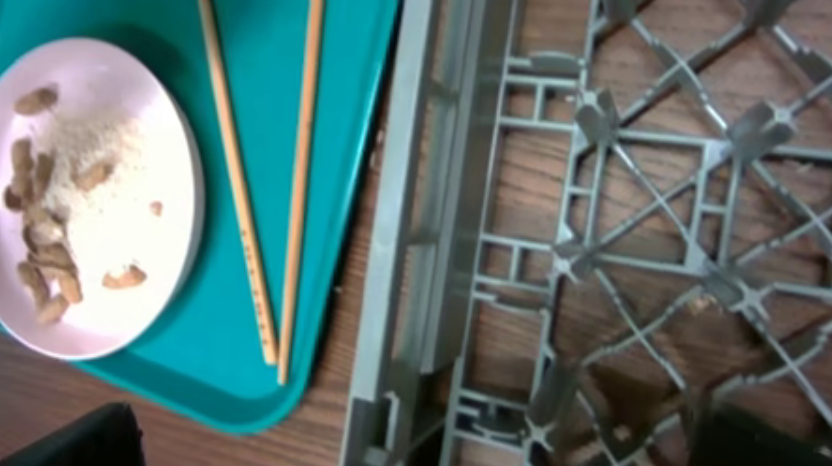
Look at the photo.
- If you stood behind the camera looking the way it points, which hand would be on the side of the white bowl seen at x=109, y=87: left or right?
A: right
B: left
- B
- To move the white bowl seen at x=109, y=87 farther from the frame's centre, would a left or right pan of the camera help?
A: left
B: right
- B
